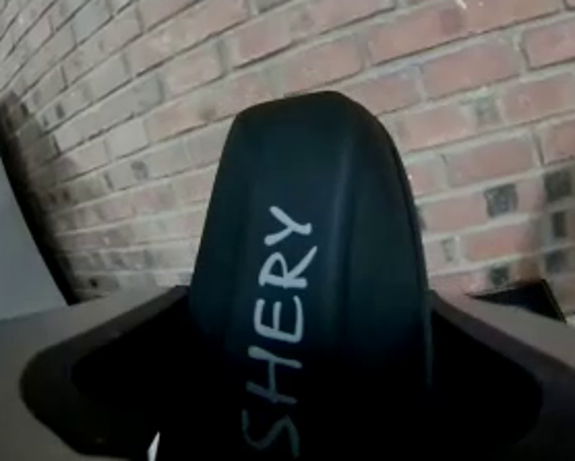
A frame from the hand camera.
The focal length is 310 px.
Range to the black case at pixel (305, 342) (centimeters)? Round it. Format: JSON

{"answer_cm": 8}

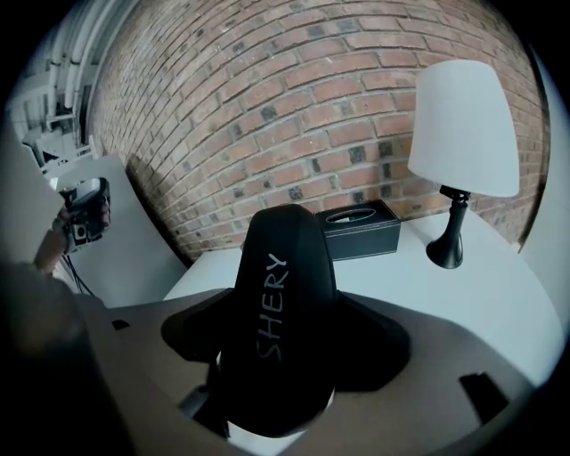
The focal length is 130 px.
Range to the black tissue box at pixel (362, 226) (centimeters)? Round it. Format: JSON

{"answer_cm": 28}

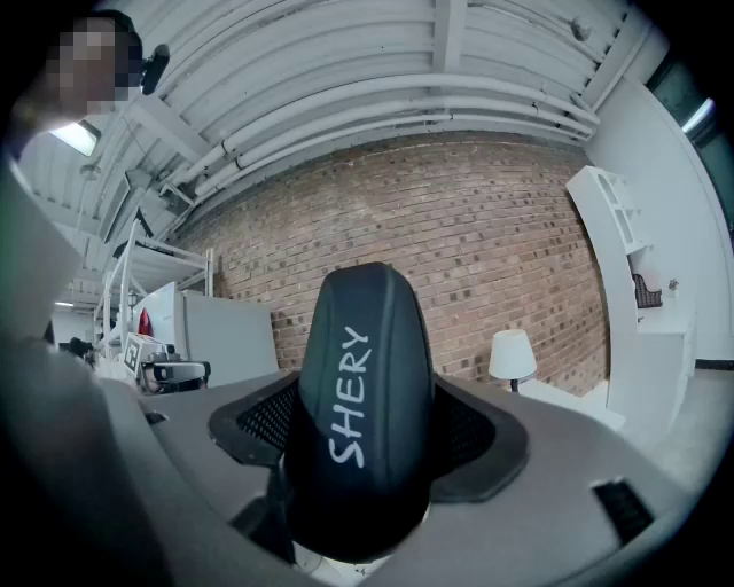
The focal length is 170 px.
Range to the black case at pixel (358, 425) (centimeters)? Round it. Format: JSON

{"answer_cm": 5}

